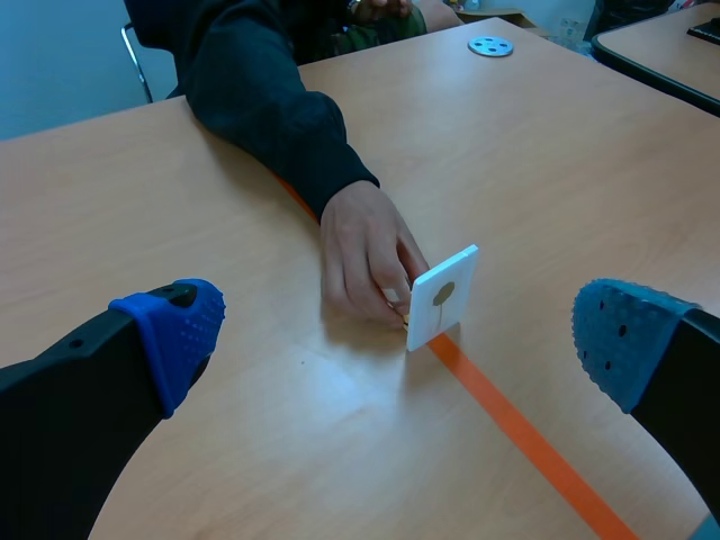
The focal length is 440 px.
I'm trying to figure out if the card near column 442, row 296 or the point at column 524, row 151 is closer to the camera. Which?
Pretty sure it's the card near column 442, row 296.
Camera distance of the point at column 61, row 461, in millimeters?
Maybe 67 millimeters.
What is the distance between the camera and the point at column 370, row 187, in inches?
Roughly 15.1 inches.
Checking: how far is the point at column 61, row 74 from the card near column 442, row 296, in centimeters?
The distance is about 97.2 centimeters.
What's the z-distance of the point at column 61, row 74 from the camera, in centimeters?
The camera is 88.5 centimeters from the point at column 61, row 74.
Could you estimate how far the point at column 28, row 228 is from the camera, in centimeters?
41.0 centimeters.
